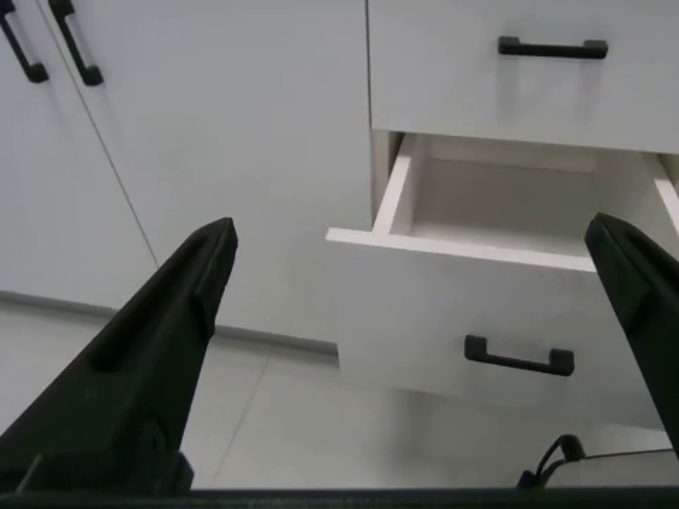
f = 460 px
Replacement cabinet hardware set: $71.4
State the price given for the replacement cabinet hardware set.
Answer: The replacement cabinet hardware set costs $71.4.
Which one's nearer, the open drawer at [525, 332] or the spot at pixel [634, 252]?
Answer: the spot at pixel [634, 252]
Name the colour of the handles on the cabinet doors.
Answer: Black
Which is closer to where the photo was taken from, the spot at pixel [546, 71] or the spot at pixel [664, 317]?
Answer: the spot at pixel [664, 317]
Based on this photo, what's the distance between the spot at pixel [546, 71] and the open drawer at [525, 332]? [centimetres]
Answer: around 26.8 cm
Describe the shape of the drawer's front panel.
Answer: Flat and rectangular
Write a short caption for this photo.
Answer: A gripper hovers near a set of kitchen-style cabinets with one drawer pulled out.
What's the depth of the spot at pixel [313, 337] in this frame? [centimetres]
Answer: around 82.4 cm
